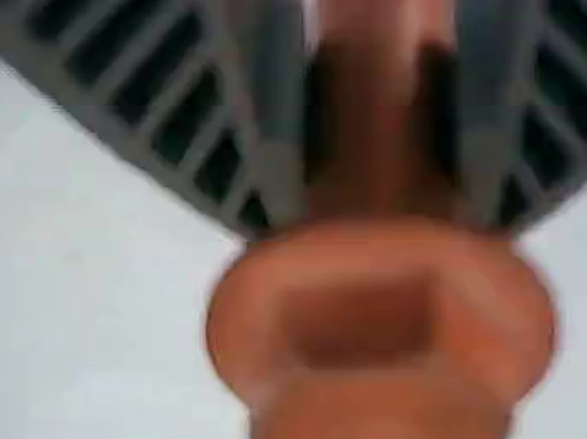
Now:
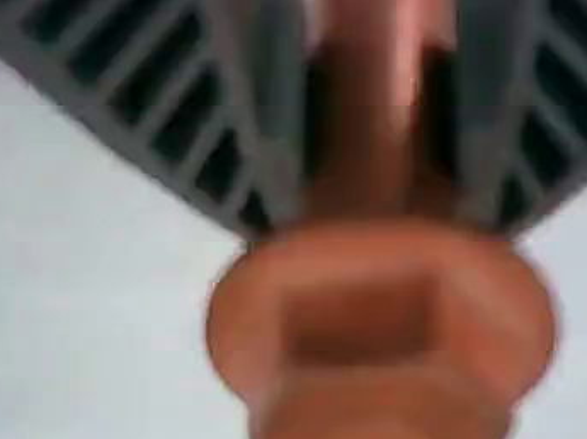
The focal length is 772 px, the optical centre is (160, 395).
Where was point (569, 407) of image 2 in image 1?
out of view
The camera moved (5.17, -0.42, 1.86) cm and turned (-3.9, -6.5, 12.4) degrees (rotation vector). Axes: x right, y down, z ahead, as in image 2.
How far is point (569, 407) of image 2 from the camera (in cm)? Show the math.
Same point in image 1: out of view, so can't triangulate
Depth by eye ≈ 21.5 cm
